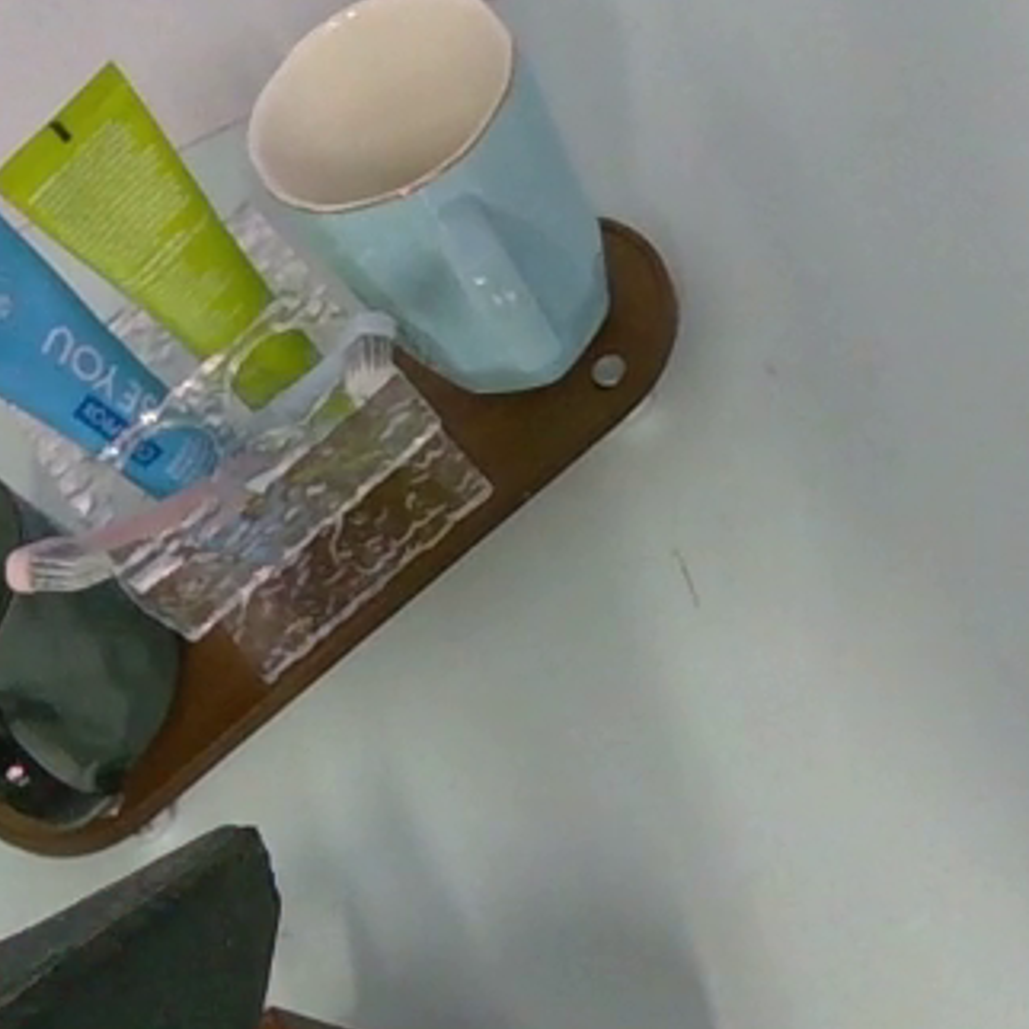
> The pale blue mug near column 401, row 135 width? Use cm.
7.6 cm
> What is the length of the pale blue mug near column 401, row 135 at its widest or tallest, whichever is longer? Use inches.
4.7 in
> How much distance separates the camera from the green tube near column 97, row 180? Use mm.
370 mm
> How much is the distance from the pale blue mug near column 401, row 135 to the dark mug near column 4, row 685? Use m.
0.200 m
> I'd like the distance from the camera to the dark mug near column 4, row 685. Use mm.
391 mm
